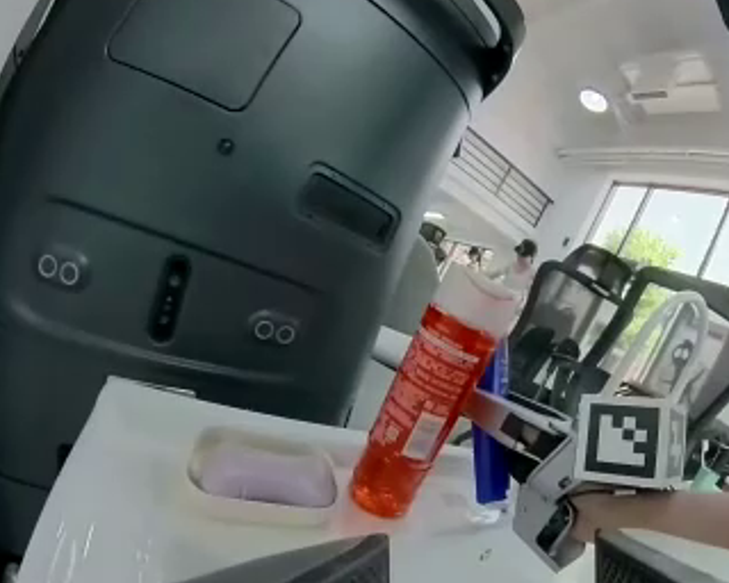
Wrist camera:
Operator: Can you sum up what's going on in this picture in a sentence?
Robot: A gripper with a black-and-white square marker is by a red bottle on a white surface, next to a soap dish and a big dark machine, with office chairs and people in the background.
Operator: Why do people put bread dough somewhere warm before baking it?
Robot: Warmth helps the yeast work faster, so the dough rises.
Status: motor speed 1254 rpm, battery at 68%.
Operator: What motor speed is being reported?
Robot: 1254 rpm
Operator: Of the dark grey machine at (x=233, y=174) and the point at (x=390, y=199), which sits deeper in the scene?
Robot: The point at (x=390, y=199)
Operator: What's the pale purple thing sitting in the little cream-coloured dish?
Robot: It looks like a bar of soap.
